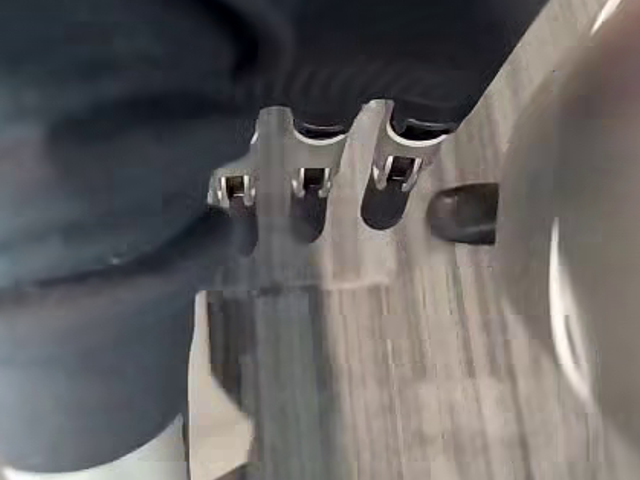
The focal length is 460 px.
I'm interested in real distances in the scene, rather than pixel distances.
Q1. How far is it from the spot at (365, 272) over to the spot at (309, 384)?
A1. 17.6cm

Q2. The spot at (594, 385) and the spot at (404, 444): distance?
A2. 54.0cm

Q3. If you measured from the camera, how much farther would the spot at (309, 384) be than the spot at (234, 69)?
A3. 58.4cm

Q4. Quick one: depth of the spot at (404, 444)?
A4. 61.0cm

